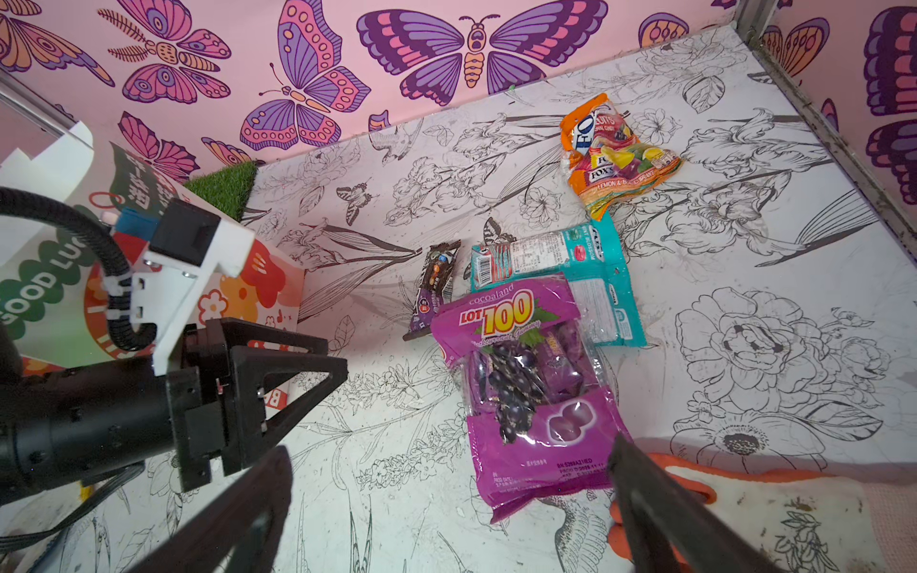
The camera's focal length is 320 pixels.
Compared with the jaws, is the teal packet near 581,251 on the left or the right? For alignment with the teal packet near 581,251, the direction of travel is right.
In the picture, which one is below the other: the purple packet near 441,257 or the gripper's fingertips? The gripper's fingertips appear below the purple packet near 441,257 in the picture.
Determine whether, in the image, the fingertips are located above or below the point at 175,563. The fingertips appear above the point at 175,563 in the image.
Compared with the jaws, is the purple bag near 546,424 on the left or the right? For alignment with the purple bag near 546,424, the direction of travel is right.
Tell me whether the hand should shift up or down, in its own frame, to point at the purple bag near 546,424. In gripper coordinates, pointing straight at the purple bag near 546,424 requires the gripper to move down.
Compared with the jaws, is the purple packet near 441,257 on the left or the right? For alignment with the purple packet near 441,257, the direction of travel is left.
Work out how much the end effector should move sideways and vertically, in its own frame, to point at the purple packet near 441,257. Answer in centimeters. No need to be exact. In the tool frame, pointing the fingers straight at the purple packet near 441,257 calls for a shift of 1 centimeter left and 6 centimeters down.
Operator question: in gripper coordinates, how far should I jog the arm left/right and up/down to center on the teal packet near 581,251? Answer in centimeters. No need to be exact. Aligning the claw with the teal packet near 581,251 in gripper coordinates takes 13 centimeters right and 4 centimeters down.
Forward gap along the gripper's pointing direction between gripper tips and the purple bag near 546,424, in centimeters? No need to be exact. Along the gripper's pointing direction, the purple bag near 546,424 lies ahead of the fingertips by 11 centimeters.
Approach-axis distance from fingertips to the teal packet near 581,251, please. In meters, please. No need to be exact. Along the tool axis, the teal packet near 581,251 sits beyond the tool tip by 0.25 meters.
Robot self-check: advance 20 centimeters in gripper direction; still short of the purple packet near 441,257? yes
